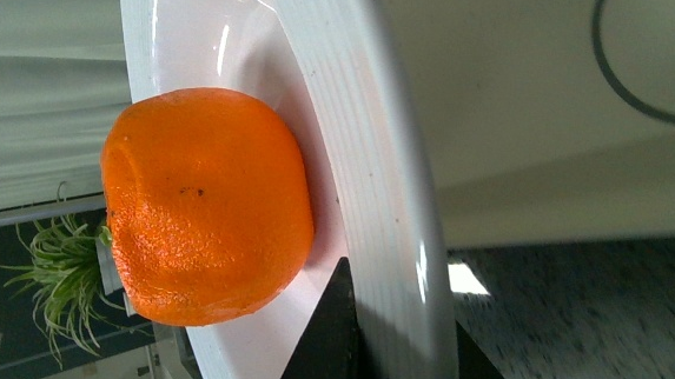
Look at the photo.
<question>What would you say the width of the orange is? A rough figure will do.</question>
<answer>6 centimeters</answer>
